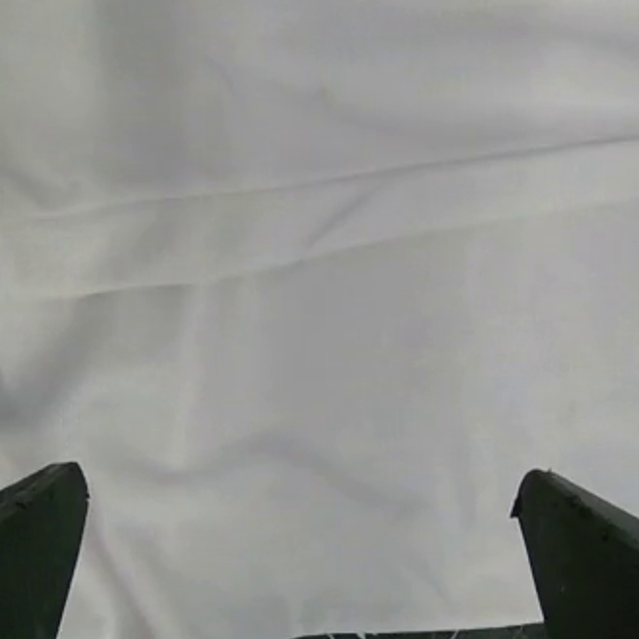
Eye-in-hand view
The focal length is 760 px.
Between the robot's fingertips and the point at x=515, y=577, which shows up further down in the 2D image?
In the 2D image, the point at x=515, y=577 appears further down.
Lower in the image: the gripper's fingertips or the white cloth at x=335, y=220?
In the image, the gripper's fingertips appear lower than the white cloth at x=335, y=220.
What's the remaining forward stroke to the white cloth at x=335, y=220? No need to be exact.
It's 16 cm.
